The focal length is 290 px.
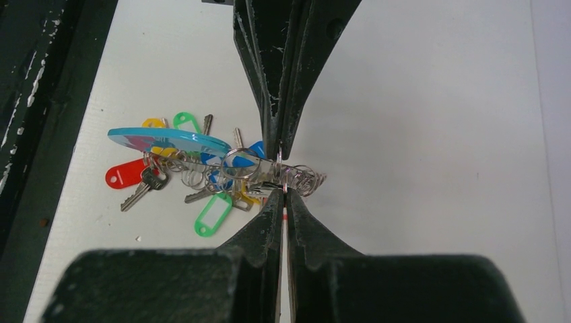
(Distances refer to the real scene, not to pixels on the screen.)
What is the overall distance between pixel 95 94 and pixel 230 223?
185 mm

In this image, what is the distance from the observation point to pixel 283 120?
5.90 inches

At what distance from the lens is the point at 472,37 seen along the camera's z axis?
513 mm

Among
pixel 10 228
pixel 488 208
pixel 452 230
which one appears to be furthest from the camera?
pixel 488 208

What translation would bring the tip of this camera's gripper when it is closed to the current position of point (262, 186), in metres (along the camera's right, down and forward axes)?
(-0.013, -0.003, 0.025)

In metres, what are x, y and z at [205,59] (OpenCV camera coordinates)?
(-0.094, -0.117, 0.328)

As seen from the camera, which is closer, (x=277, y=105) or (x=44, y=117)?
(x=277, y=105)

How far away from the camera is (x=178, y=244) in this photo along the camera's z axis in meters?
0.282

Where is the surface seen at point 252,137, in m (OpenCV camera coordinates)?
(-0.041, -0.028, 0.330)

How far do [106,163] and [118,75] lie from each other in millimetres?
91

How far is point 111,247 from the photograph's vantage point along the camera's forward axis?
262mm

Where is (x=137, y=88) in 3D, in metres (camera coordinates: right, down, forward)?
(-0.155, -0.076, 0.296)

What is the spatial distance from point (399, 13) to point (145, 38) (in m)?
0.379

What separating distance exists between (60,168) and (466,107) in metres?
0.557

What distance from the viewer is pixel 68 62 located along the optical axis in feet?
0.962

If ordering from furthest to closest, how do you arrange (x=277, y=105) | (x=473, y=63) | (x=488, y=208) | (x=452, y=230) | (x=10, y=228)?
(x=473, y=63) → (x=488, y=208) → (x=452, y=230) → (x=10, y=228) → (x=277, y=105)

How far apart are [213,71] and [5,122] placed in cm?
19.3

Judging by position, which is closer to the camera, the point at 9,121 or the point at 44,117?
the point at 9,121

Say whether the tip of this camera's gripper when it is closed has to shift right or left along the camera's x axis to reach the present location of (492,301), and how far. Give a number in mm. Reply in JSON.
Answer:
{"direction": "right", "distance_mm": 24}

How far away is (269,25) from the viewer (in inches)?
4.62

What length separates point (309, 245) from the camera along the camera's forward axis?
7.9 cm

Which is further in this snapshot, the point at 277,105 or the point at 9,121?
the point at 9,121

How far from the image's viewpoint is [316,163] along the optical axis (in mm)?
356

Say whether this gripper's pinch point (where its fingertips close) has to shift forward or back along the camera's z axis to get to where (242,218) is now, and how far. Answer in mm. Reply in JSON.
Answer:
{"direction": "forward", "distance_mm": 160}

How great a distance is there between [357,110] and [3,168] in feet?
1.228

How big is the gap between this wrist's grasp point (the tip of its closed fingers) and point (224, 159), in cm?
4.3

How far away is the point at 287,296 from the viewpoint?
2.99 inches
